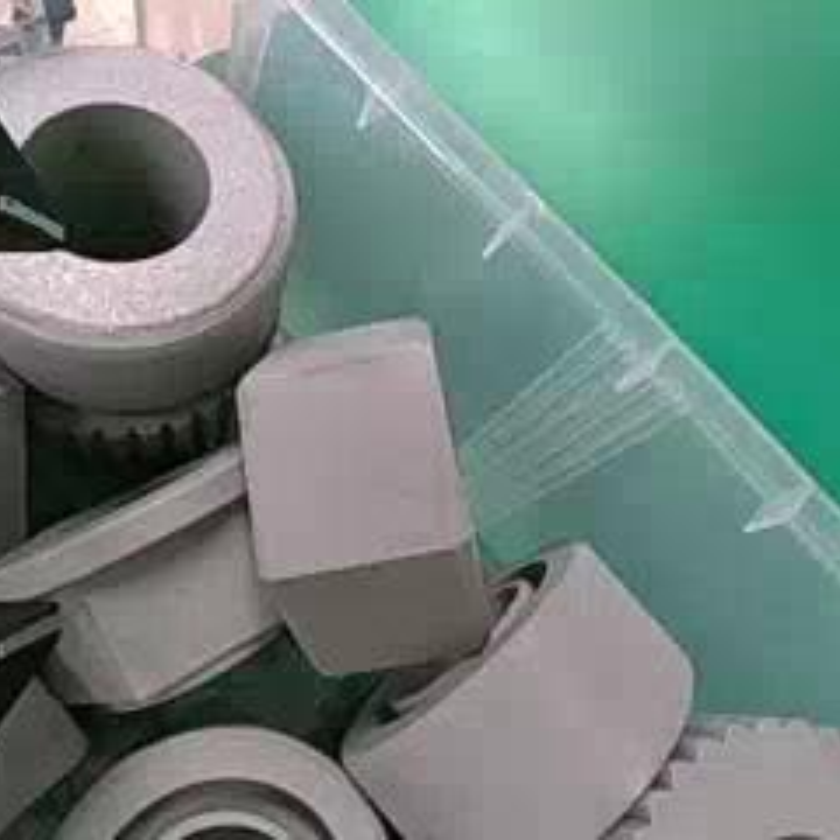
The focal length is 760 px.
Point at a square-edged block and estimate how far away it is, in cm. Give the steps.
Pixel: (365, 551)
Endpoints: (253, 525), (458, 481)
Size in pixels = √((458 - 253)² + (525 - 481)²) = 210 px
Real size ≈ 4.9 cm
Distance from the camera = focal length × real size / size in pixels = 760 × 4.9 / 210 = 17.7 cm
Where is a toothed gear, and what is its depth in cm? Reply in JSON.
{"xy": [764, 778], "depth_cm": 18.9}
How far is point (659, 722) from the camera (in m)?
0.194
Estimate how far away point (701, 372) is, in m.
0.182
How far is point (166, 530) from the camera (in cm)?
18.1
